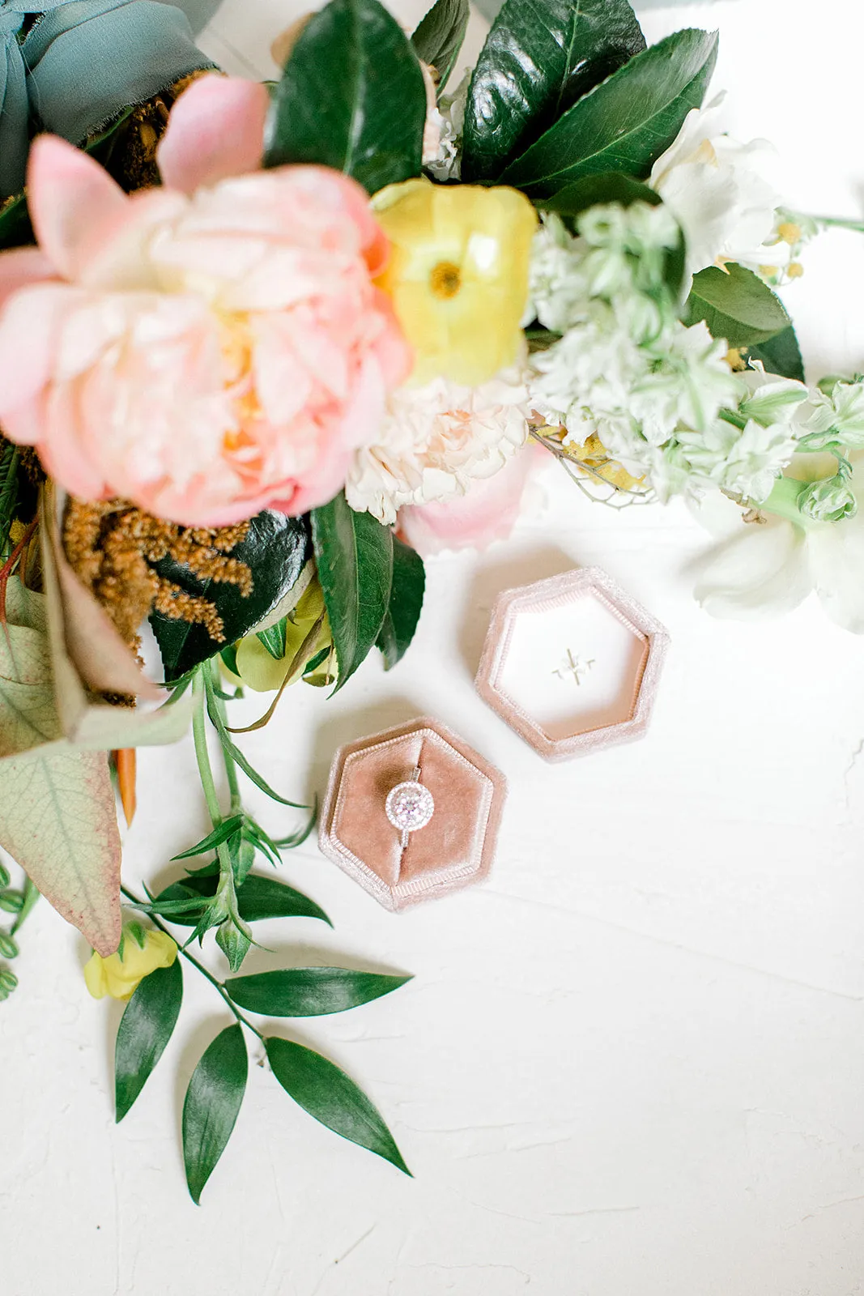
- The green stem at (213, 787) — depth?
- Measured from the camera, the green stem at (213, 787) is 399 mm away.
